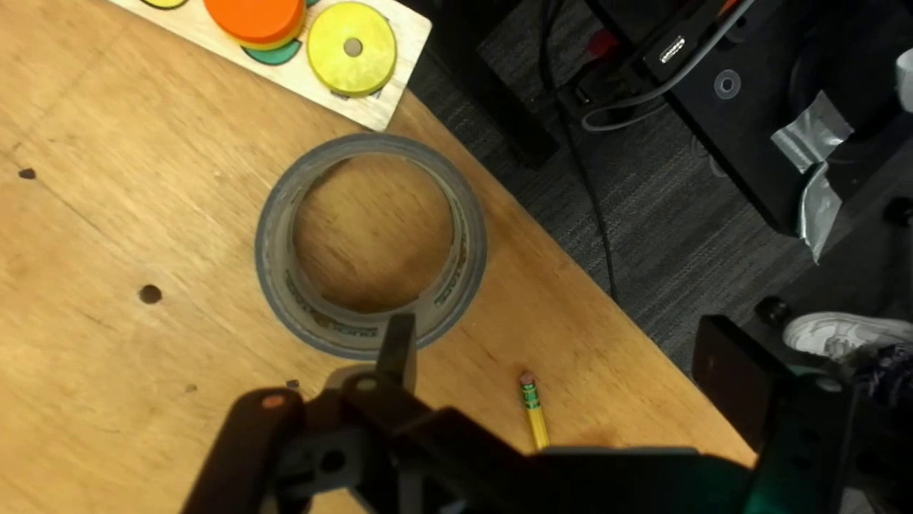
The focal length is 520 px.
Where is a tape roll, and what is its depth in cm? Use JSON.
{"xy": [340, 330], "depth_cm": 22.3}
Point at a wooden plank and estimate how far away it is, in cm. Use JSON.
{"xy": [293, 70], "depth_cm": 22.4}
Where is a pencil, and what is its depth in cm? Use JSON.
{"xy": [528, 379], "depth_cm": 27.6}
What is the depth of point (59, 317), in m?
0.240
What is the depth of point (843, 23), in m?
0.354
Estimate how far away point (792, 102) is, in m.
0.363
